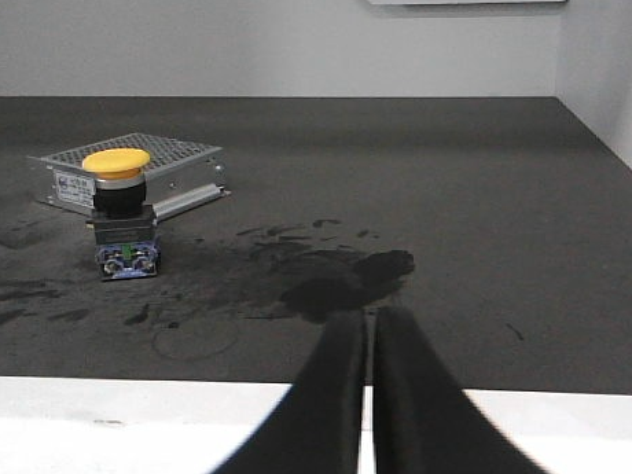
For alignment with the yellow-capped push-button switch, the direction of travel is left.
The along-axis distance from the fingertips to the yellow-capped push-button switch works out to 285 mm.
